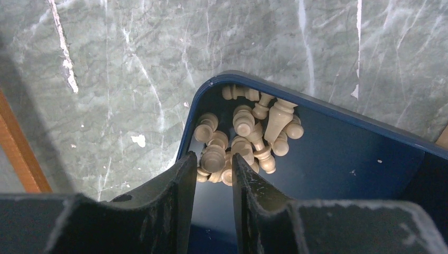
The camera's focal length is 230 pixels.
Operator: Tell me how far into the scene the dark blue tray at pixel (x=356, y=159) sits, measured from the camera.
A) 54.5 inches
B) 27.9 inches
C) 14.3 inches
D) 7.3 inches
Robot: D)
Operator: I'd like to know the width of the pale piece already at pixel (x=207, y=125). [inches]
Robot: 0.5 inches
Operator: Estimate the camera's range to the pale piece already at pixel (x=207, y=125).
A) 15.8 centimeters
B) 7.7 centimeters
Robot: A)
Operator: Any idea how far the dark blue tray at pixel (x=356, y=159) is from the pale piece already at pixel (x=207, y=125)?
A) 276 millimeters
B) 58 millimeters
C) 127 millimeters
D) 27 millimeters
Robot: C)
